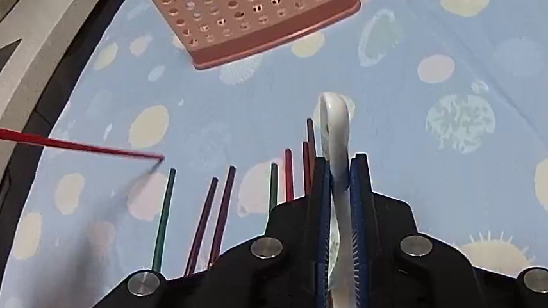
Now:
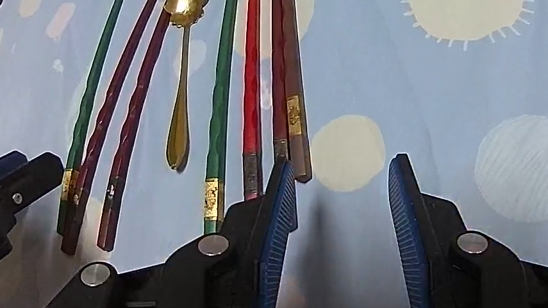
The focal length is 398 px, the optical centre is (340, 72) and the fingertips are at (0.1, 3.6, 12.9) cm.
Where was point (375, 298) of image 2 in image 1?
out of view
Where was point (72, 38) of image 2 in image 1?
[119, 263]
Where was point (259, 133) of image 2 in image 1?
out of view
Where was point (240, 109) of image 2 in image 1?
out of view
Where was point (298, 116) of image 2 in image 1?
out of view
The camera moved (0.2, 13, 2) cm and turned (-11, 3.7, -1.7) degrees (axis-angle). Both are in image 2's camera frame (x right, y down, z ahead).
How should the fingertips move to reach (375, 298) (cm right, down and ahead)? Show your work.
Match in image 1: out of view, so can't triangulate
Depth by eye ~ 13.4 cm
Right of the camera ~ 1.3 cm
Down from the camera ~ 8.7 cm
Offset = (right, down, depth) - fingertips = (1.3, 8.7, 13.4) - (0.1, 3.6, 12.9) = (1.2, 5.1, 0.5) cm
Would the fingertips close on that exact spot? no
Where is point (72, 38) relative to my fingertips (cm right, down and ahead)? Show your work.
Match in image 1: (119, 263)
Lens distortion: too large to triangulate
Depth by eye ~ 25.4 cm
Right of the camera ~ -20.6 cm
Down from the camera ~ -2.6 cm
Offset = (right, down, depth) - fingertips = (-20.6, -2.6, 25.4) - (0.1, 3.6, 12.9) = (-20.7, -6.2, 12.5) cm
Would the fingertips close on that exact spot? no
